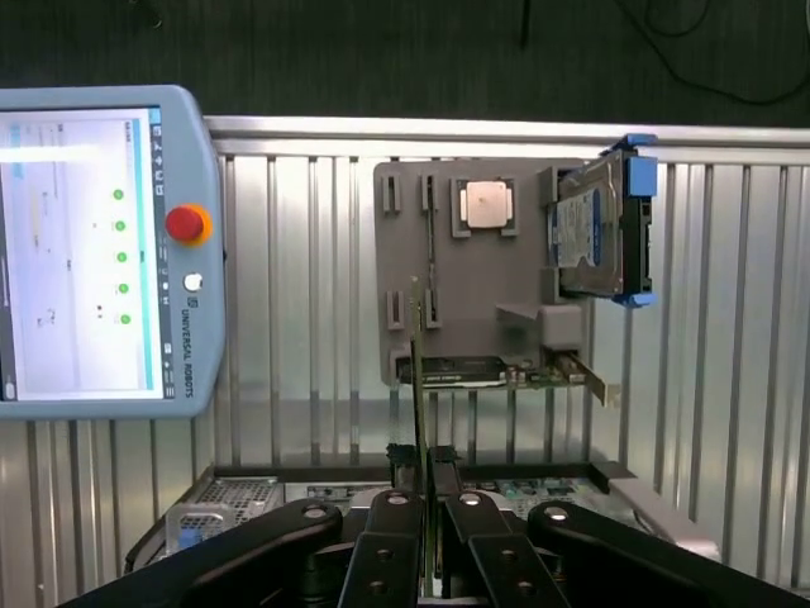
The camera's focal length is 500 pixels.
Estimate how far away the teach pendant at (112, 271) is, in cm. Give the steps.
Physical size: about 29.5 cm
Edges: (112, 86), (112, 418)
Size in pixels = 418 - 86 = 332 px
Depth = focal length * physical size / size in pixels = 500 * 29.5 / 332 = 44.4 cm
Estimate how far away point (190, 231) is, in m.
0.418
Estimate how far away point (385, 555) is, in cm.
8.5
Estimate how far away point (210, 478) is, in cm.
48.3
